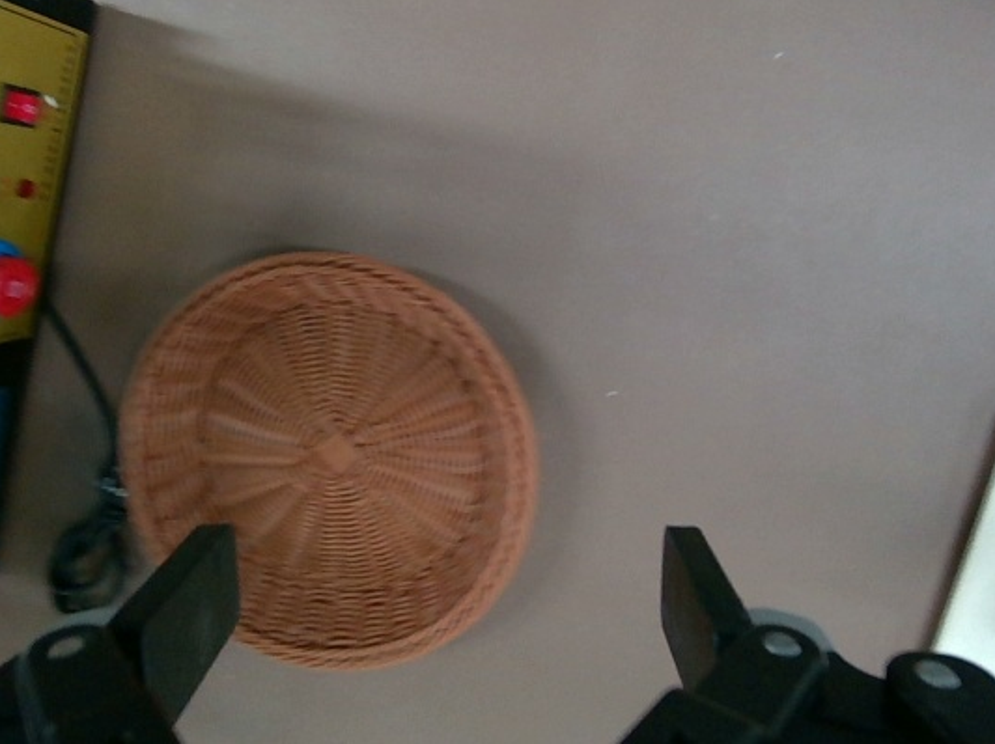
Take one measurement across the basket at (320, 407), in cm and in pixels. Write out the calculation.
True size ≈ 28.9 cm
Edges: (178, 312), (490, 604)
Apparent size = √((490 - 178)² + (604 - 312)²) = 427 px
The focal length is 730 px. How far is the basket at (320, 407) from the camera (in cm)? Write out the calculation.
Distance = focal length · true size / apparent size = 730 · 28.9 / 427 = 49.4 cm
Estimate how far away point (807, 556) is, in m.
0.51
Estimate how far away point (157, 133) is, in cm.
53.7
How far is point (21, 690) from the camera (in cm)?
9.6
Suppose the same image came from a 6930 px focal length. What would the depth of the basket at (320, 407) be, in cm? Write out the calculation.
Distance = focal length · true size / apparent size = 6930 · 28.9 / 427 = 469.0 cm
